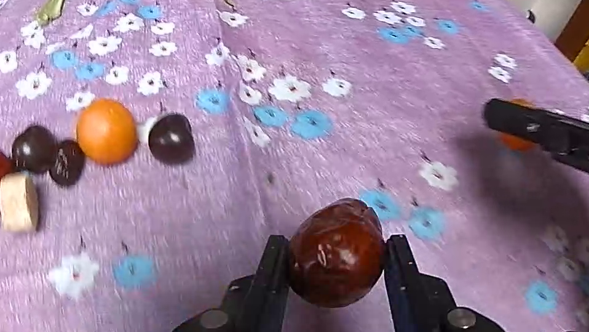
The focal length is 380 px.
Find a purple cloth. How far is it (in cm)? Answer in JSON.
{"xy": [340, 53], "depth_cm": 29.4}
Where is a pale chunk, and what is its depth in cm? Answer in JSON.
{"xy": [18, 202], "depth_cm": 13.0}
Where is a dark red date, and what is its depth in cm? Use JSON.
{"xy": [337, 263], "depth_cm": 10.5}
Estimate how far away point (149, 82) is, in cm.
22.8
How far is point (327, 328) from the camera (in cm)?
16.0
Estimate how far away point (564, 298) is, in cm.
19.7
